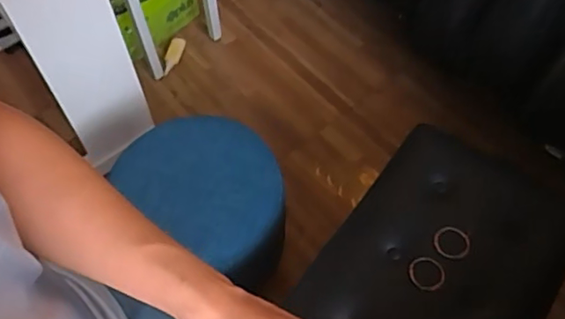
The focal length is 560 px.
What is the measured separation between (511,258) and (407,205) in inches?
7.96

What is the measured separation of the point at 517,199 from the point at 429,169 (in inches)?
6.57

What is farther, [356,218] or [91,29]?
[91,29]

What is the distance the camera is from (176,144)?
1299 millimetres

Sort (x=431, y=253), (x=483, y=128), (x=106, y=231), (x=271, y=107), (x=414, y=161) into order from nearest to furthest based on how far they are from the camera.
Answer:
(x=106, y=231)
(x=431, y=253)
(x=414, y=161)
(x=483, y=128)
(x=271, y=107)

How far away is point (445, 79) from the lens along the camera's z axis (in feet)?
5.822

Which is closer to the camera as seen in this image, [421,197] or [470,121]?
[421,197]

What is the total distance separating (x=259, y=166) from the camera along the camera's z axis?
1.229 m

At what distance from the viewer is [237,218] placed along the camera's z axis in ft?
4.057

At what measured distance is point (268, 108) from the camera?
198.2cm

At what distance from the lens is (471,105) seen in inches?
67.71

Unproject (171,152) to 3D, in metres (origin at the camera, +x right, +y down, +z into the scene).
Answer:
(-0.256, -0.015, 1.292)

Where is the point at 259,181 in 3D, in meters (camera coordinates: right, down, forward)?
(-0.051, 0.047, 1.221)

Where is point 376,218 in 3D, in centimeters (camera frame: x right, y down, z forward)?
(17.5, 10.9, 105.2)

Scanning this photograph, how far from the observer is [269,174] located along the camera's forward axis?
1216 millimetres

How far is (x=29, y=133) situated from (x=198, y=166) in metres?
0.840

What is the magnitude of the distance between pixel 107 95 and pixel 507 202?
43.02 inches

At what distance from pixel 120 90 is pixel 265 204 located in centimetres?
61.9

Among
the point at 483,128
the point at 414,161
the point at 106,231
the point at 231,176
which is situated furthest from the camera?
the point at 483,128

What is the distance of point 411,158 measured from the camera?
1114mm

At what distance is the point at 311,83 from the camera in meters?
2.018

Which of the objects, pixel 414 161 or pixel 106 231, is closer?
pixel 106 231

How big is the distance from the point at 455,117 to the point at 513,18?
1.161 feet
